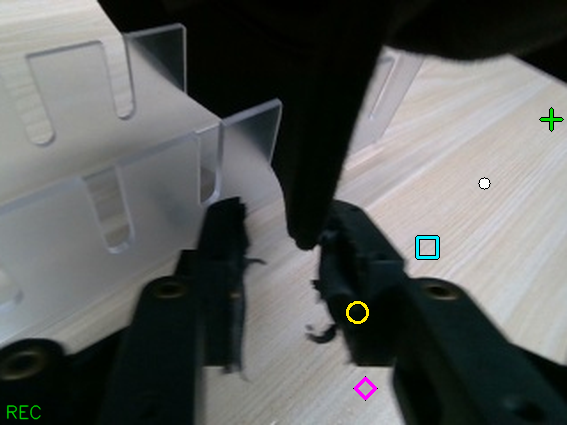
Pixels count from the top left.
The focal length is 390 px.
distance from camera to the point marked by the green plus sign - 339 mm
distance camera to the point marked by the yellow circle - 81 mm
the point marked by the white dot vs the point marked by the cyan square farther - the point marked by the white dot
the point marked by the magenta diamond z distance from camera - 156 mm
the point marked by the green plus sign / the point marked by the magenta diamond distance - 302 mm
